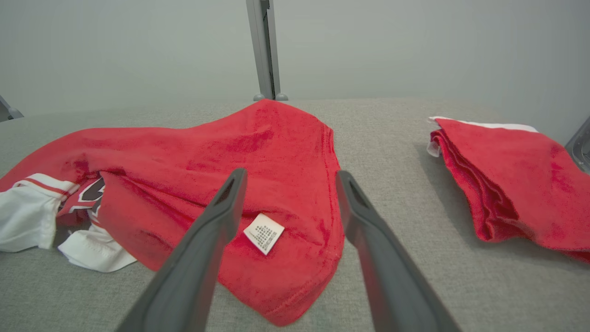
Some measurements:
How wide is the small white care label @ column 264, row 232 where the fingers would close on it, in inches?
1.0 in.
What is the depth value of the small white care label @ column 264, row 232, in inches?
7.2 in.
